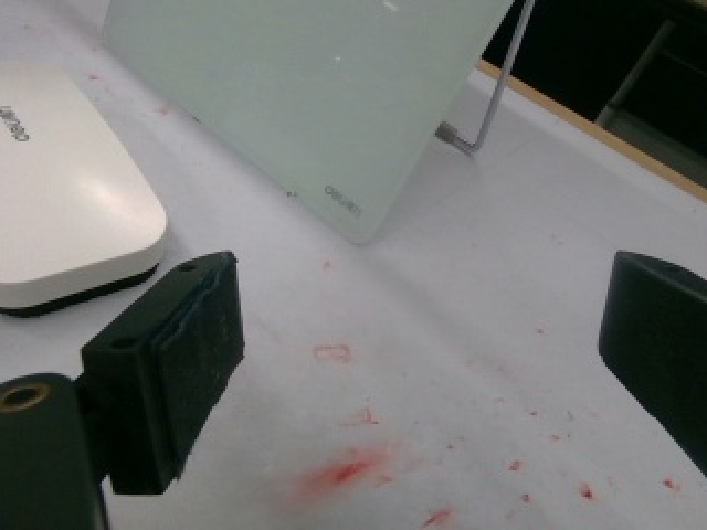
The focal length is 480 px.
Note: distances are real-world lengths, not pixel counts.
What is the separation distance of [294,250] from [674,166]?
1549 millimetres

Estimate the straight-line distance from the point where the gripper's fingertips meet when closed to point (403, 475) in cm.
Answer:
7.6

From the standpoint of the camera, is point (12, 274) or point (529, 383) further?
point (529, 383)

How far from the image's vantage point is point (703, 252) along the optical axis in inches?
12.36

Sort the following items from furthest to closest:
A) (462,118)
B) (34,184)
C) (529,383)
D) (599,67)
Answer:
(599,67)
(462,118)
(529,383)
(34,184)

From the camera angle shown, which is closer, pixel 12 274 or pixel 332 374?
pixel 12 274

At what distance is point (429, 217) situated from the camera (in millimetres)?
258

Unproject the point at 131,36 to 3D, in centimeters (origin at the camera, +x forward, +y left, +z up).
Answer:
(28.2, 12.7, 13.1)

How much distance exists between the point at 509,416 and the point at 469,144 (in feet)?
0.655

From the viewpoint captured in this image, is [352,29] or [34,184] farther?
[352,29]

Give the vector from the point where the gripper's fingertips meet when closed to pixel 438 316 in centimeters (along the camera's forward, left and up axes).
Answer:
(9.7, -2.1, -1.6)

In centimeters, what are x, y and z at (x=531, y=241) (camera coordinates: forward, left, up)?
(26.8, -10.2, 1.3)

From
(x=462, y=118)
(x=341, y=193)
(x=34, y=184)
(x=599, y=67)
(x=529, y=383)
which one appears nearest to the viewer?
(x=34, y=184)

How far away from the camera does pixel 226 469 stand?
144mm

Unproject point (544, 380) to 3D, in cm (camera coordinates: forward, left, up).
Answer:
(19.8, -8.1, -4.9)

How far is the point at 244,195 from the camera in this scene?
233 millimetres

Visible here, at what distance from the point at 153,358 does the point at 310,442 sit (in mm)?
98

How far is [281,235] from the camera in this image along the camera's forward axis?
22.0 centimetres

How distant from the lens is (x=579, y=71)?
1.443 meters

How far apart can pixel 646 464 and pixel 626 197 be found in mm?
222

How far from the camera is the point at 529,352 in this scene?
0.680ft

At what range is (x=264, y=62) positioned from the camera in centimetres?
23.9

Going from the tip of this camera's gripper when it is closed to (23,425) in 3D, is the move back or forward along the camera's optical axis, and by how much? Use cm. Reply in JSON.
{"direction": "back", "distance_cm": 5.2}

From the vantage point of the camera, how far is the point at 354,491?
14.8 cm

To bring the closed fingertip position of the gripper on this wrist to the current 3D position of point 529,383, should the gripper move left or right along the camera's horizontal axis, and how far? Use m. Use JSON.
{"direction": "right", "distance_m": 0.057}

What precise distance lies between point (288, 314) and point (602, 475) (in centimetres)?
13.3

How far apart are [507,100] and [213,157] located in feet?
0.915
